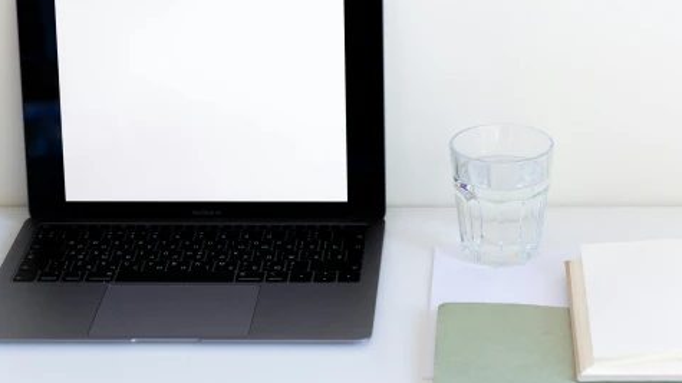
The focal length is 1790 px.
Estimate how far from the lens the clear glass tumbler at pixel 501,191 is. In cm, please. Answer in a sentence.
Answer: Relative to the camera, the clear glass tumbler at pixel 501,191 sits at a depth of 138.6 cm.
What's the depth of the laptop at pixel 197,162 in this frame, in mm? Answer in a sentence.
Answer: The distance from the camera to the laptop at pixel 197,162 is 1433 mm.
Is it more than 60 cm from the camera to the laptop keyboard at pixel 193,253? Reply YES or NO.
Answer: YES.
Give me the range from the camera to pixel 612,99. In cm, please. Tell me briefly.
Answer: Looking through the camera, pixel 612,99 is about 145.7 cm away.
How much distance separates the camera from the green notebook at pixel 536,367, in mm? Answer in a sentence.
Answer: The distance between the lens and the green notebook at pixel 536,367 is 1246 mm.
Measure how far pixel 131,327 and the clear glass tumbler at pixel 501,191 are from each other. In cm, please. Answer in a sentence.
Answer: The clear glass tumbler at pixel 501,191 lies at a distance from pixel 131,327 of about 30.0 cm.
